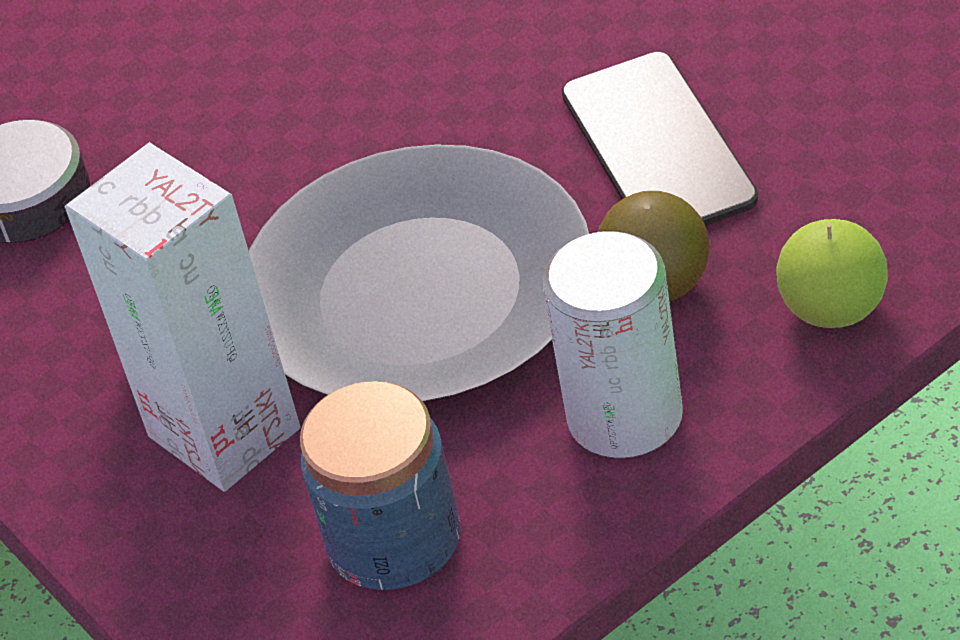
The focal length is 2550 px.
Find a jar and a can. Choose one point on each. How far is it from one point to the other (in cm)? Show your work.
Jar: at (379, 485), depth ≈ 132.9 cm
Can: at (614, 343), depth ≈ 136.1 cm
Difference in the image plane ≈ 14.4 cm
Depth difference = 136.1 - 132.9 = 3.2 cm
Straight-line distance = √(difference in the image plane² + depth difference²) = √(14.4² + 3.2²) = 14.8 cm
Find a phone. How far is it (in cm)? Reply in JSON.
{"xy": [658, 136], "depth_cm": 159.8}
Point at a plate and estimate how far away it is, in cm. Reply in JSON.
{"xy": [414, 269], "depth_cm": 155.5}
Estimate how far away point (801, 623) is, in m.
2.270
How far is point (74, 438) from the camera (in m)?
1.505
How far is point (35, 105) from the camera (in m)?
1.716
